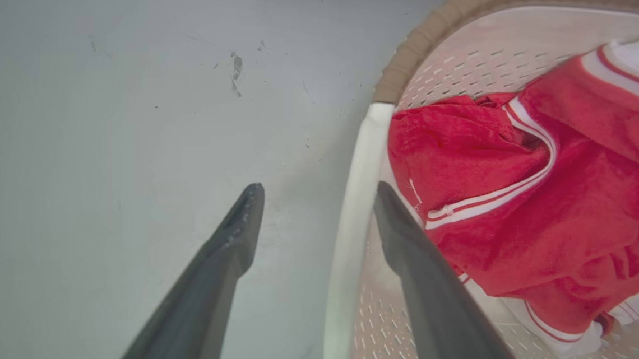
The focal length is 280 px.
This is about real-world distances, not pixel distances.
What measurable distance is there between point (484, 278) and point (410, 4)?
24.8 centimetres

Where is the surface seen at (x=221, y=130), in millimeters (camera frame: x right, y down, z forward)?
(-99, -50, 279)

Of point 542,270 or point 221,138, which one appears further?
point 221,138

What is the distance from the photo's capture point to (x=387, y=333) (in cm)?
20.6

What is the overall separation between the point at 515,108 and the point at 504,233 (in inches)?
3.80

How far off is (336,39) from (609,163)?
23.8 cm

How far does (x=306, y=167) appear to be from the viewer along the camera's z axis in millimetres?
272

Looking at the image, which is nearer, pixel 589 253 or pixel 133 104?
pixel 589 253

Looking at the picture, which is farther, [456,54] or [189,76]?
[189,76]

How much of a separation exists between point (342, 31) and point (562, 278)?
273 mm

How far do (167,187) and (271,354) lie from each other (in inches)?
8.06

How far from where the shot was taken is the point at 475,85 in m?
0.197

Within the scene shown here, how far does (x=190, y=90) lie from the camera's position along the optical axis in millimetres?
279

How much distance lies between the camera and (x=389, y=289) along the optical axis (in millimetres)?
257

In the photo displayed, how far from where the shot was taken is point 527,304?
200 mm

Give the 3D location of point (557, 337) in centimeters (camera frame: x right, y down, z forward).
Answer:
(17.6, 11.8, 19.2)

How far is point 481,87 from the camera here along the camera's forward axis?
0.201 meters

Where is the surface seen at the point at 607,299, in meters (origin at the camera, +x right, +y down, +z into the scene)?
(0.209, 0.088, 0.185)

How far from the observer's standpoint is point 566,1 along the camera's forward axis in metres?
0.102

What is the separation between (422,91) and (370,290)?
0.171 m

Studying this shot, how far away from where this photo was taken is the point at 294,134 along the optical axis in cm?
27.2
